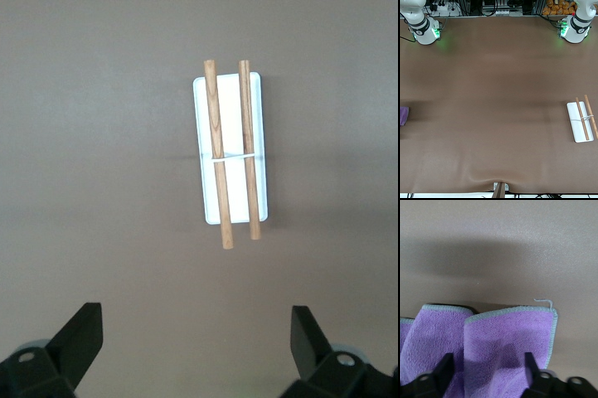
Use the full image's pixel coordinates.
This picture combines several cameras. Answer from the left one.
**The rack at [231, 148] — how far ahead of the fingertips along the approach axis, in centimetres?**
37.9 cm.

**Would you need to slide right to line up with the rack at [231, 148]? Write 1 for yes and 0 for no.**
1

